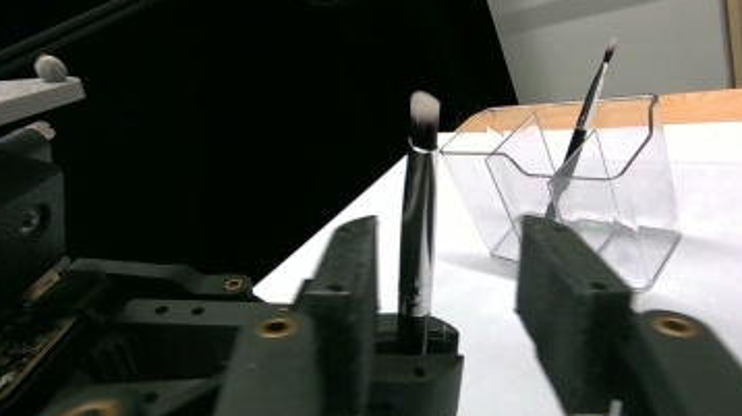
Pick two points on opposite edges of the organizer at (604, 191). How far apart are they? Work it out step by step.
Physical span ~ 13.0 cm
Opposite edges: (470, 207), (672, 190)
Apparent span = sqrt((672 - 470)**2 + (207 - 190)**2) = 203 px
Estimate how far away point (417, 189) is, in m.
0.09
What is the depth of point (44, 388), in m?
0.10
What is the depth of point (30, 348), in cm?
10.3
